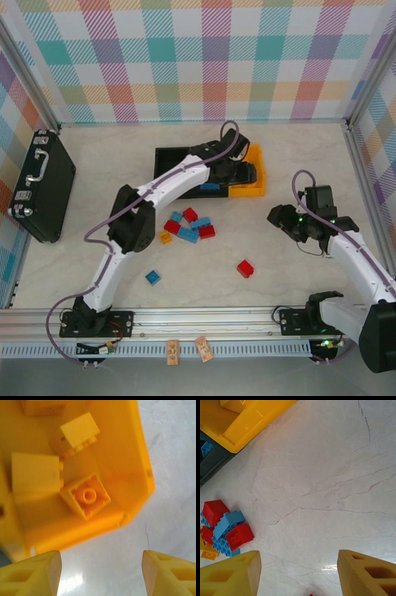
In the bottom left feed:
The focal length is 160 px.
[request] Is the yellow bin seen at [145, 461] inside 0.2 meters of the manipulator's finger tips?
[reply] Yes.
